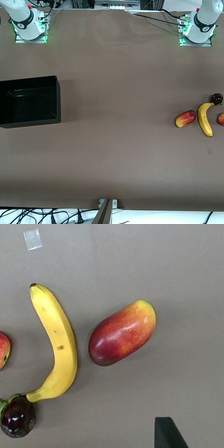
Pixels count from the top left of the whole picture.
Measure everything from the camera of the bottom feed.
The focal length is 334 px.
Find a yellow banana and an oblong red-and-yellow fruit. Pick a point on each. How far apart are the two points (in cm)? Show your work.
Yellow banana: pixel (57, 346), depth ≈ 51.2 cm
Oblong red-and-yellow fruit: pixel (123, 333), depth ≈ 49.0 cm
Offset in the image plane ≈ 10.0 cm
Depth offset = 51.2 − 49.0 = 2.2 cm
Total distance = √(offset in the image plane² + depth offset²) = √(10.0² + 2.2²) = 10.2 cm
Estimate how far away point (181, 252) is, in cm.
53.0
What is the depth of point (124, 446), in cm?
57.2
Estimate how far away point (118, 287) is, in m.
0.539
